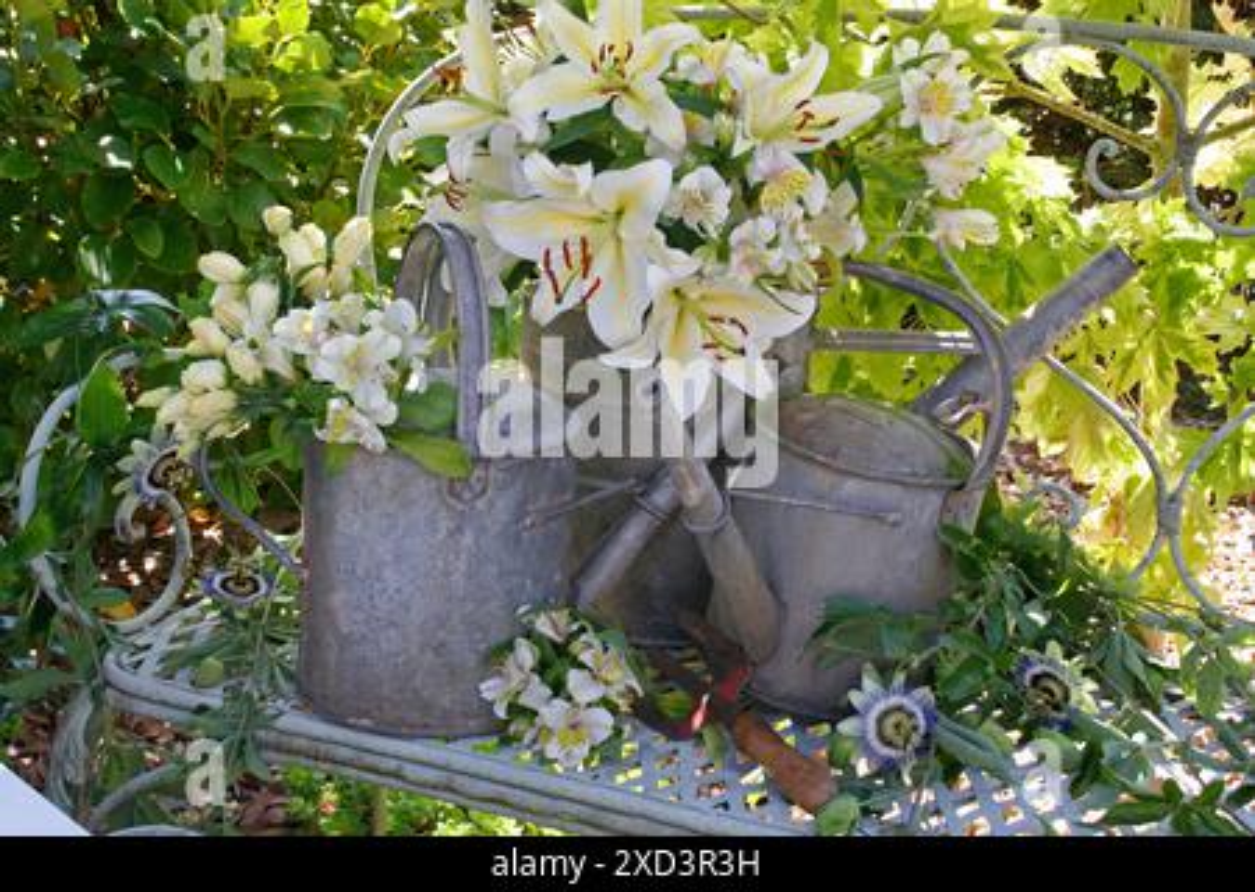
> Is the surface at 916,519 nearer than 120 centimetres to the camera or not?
No
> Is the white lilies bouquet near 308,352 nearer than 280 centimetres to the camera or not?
Yes
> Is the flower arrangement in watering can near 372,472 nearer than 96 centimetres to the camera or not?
No
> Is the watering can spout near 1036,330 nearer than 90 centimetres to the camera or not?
No
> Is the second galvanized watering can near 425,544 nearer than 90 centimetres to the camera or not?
No
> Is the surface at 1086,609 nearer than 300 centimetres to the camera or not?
Yes
